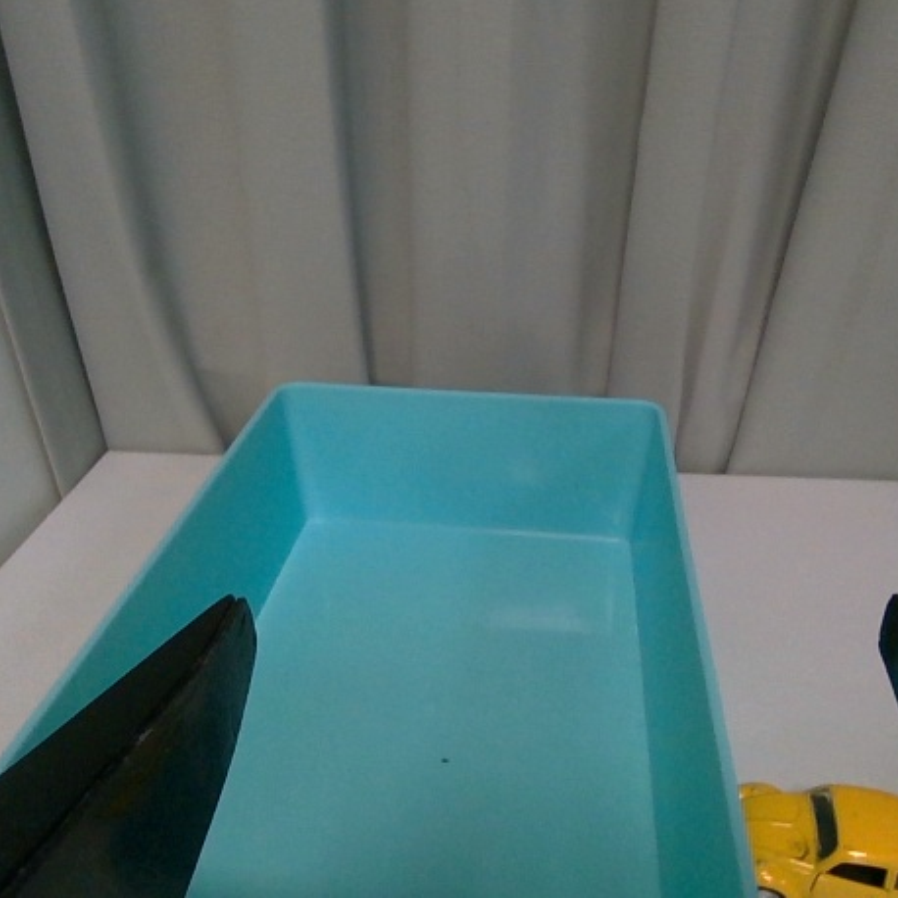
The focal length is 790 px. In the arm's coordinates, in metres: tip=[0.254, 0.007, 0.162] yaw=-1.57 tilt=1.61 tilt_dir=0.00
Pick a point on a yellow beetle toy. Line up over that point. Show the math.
Yellow beetle toy: at (848, 844)
Spot straight below the gripper: below the image
Offset right in the image ≈ 0.136 m
Offset up in the image ≈ 0.110 m
Image right, in the arm's axes = (cos(yaw), sin(yaw)) = (cos(-1.57), sin(-1.57)) = (0.001, -1.000)
Image up, in the arm's axes = (-sin(yaw), cos(yaw)) = (1.000, 0.001)
Move = offset right × image right + offset up × image up = 0.136 × (0.001, -1.000) + 0.110 × (1.000, 0.001) = (0.110, -0.136) m
New position = tip + move = (0.254, 0.007) + (0.110, -0.136) = (0.364, -0.129) m
Distance to move = √(0.110² + (-0.136)²) = 0.175 m
Lined up already (within 0.02 m)? 0.175 ≥ 0.02, so no
